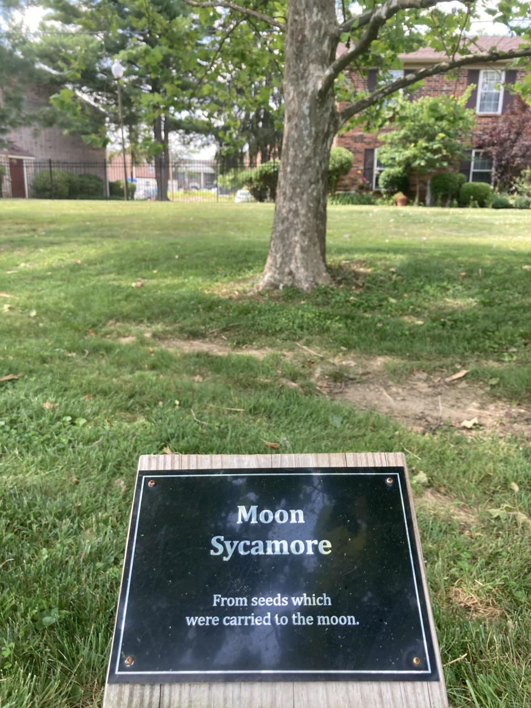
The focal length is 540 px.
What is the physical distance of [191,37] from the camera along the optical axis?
6.97 m

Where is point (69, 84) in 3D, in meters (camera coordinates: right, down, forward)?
(-10.66, -14.70, 29.36)

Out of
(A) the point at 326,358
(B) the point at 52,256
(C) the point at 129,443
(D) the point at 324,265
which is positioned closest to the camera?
(C) the point at 129,443

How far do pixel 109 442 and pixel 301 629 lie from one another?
1699 mm

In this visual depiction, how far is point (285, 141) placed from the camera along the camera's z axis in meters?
5.84

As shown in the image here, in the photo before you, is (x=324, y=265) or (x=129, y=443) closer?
(x=129, y=443)

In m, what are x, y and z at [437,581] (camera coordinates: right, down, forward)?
(0.61, 0.81, 1.92)

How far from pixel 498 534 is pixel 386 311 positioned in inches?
133

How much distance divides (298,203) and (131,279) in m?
2.22

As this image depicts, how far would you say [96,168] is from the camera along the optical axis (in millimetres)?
34031

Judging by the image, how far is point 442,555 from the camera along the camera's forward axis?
205 cm

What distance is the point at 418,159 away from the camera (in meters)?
20.4

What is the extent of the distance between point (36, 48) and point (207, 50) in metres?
24.4

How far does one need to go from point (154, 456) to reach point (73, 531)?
0.78 m

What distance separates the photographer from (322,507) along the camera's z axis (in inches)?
58.0

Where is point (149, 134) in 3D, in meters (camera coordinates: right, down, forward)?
(-1.81, -3.41, 8.35)

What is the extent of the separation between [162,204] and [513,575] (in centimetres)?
1648

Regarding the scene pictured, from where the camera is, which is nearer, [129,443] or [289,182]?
[129,443]

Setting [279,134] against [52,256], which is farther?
[279,134]

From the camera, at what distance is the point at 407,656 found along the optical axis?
4.24 feet

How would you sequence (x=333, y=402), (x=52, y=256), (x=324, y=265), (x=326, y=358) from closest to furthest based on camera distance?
(x=333, y=402)
(x=326, y=358)
(x=324, y=265)
(x=52, y=256)

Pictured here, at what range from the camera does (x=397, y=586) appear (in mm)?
1376

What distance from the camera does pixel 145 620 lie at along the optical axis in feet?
4.42
